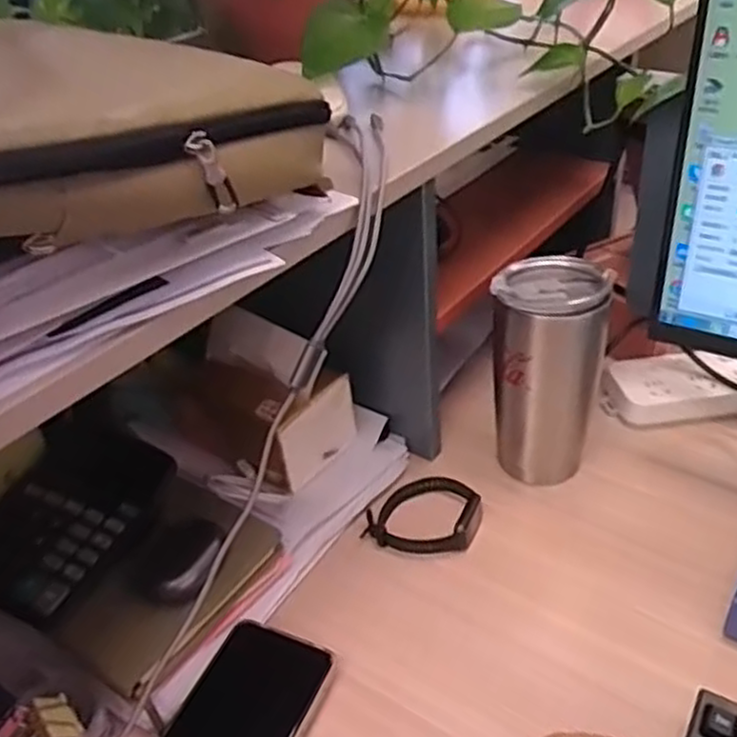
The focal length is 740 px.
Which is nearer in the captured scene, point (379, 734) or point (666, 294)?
point (379, 734)

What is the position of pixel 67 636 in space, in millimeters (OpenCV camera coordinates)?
(-195, 173, 479)

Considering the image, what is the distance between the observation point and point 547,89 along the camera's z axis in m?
0.611

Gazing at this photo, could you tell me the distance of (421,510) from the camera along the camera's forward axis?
23.62 inches

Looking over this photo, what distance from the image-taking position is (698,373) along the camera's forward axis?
68.5 centimetres

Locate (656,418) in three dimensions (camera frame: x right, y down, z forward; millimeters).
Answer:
(260, 45, 669)

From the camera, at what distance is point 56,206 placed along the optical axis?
29.6cm

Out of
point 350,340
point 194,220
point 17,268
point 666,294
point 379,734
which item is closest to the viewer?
point 17,268

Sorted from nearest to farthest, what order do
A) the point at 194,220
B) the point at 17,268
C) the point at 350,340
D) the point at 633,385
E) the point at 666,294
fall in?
the point at 17,268
the point at 194,220
the point at 666,294
the point at 350,340
the point at 633,385

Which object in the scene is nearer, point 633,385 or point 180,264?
point 180,264

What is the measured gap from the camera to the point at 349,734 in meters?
0.471

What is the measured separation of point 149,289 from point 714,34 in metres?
0.376

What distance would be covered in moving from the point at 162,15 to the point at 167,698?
0.724 meters

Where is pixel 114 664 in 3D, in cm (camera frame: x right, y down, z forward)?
(-15.9, 18.5, 46.4)

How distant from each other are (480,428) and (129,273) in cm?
41.3

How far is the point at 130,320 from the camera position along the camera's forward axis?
1.137 ft

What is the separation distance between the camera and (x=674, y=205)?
0.528 metres

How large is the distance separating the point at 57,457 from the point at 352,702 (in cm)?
33.9

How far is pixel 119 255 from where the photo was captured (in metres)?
0.346

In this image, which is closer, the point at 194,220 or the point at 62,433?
the point at 194,220

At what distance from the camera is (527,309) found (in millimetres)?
551

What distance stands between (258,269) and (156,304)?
5.7cm

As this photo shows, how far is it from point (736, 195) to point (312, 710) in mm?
436
